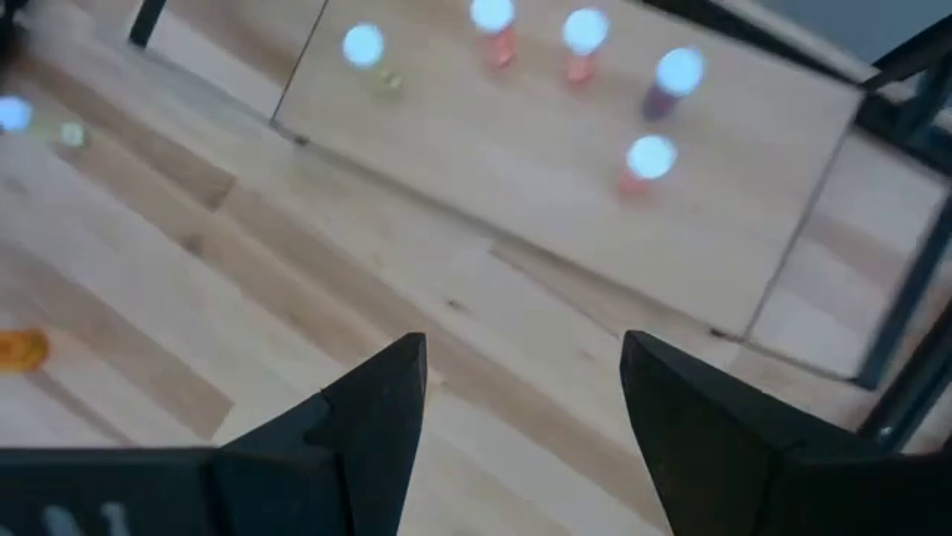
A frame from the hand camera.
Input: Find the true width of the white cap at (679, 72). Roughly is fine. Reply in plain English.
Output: The white cap at (679, 72): about 3 cm.
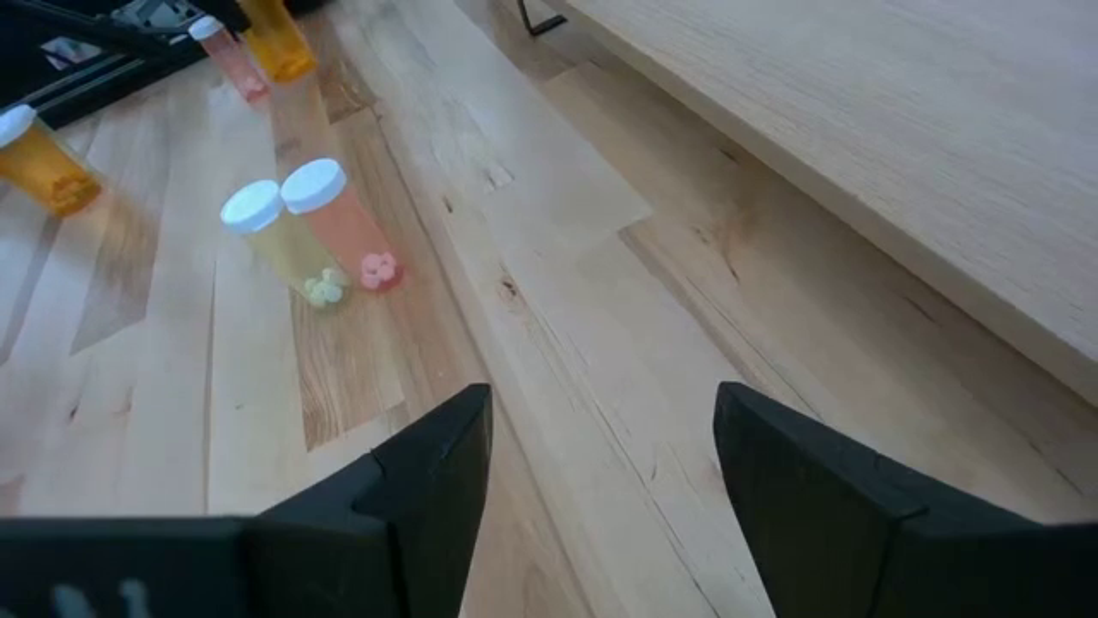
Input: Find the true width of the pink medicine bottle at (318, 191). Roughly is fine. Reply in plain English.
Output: The pink medicine bottle at (318, 191): about 2 cm.
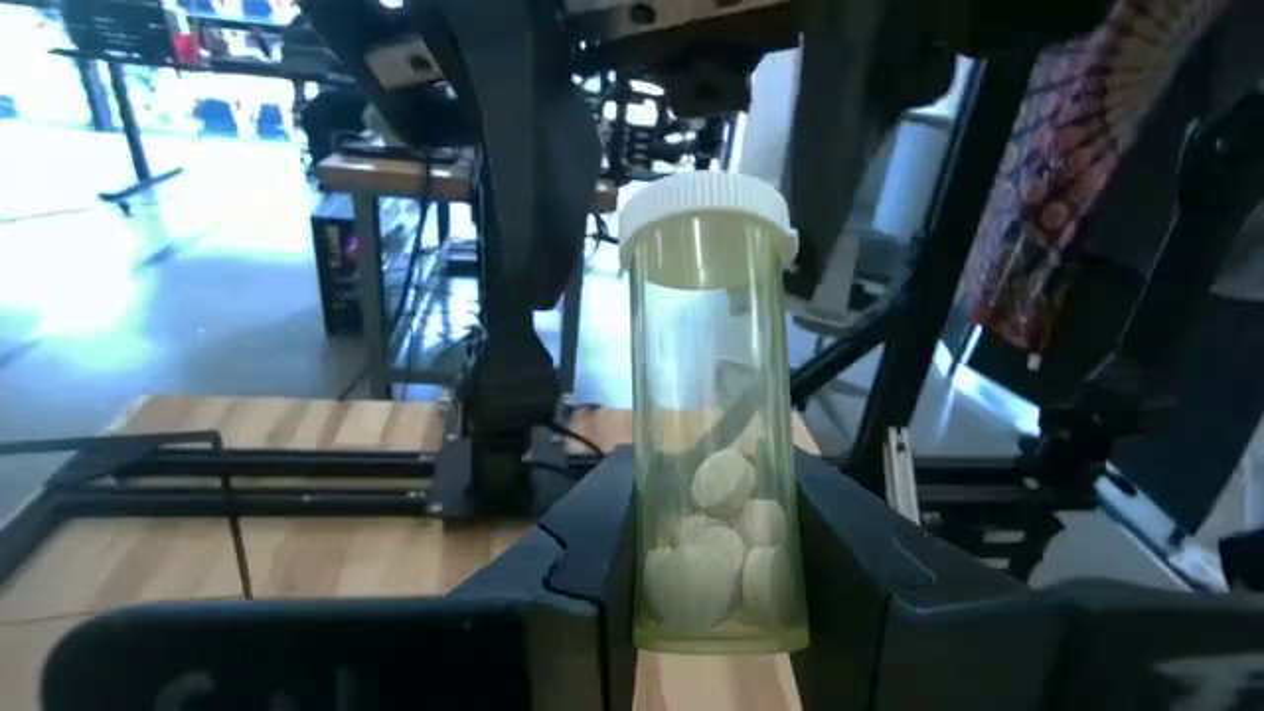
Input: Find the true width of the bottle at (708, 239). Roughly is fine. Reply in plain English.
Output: The bottle at (708, 239): about 2 cm.
